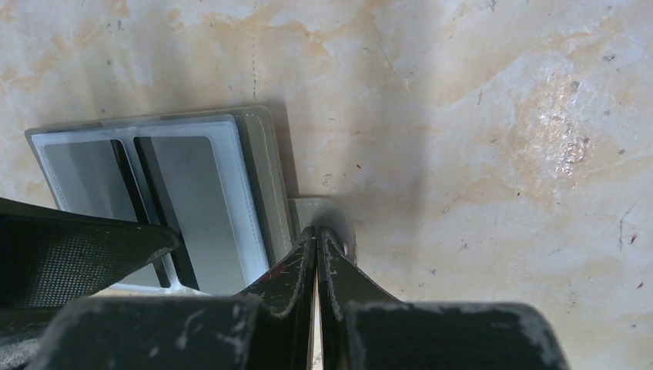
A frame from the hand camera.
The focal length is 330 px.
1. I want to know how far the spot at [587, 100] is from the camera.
Roughly 0.104 m.
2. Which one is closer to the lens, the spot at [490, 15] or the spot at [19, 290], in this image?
The spot at [490, 15], it seems.
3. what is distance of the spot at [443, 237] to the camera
Estimated at 0.135 m.
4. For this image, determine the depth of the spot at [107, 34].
The camera is 0.153 m from the spot at [107, 34].
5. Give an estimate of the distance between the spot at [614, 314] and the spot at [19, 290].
Best guess: 0.239 m.
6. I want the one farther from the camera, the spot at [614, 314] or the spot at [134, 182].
It would be the spot at [134, 182].
